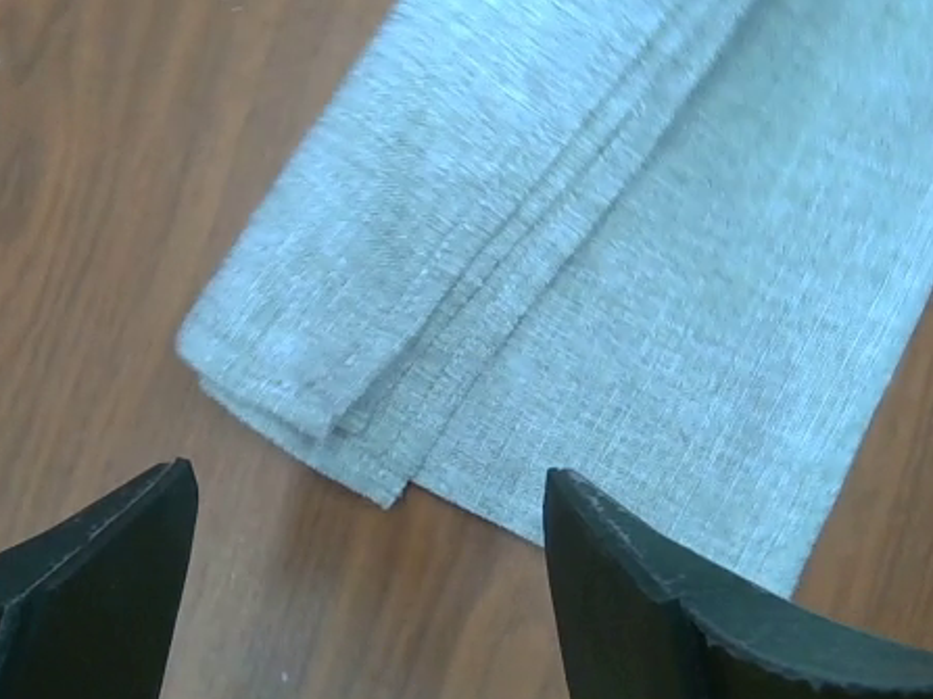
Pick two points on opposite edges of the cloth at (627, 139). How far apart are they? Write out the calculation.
True span ≈ 17.8 cm
Edge pixels: (385, 27), (932, 280)
Span in the image = √((932 − 385)² + (280 − 27)²) = 603 px
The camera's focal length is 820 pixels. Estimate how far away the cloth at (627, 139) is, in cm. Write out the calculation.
Depth = focal length × true span ÷ span in the image = 820 × 17.8 ÷ 603 = 24.2 cm
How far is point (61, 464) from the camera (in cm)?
23.6
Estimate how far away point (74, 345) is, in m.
0.238
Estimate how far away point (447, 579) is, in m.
0.235
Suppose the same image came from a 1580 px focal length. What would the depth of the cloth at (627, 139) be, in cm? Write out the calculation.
Depth = focal length × true span ÷ span in the image = 1580 × 17.8 ÷ 603 = 46.6 cm
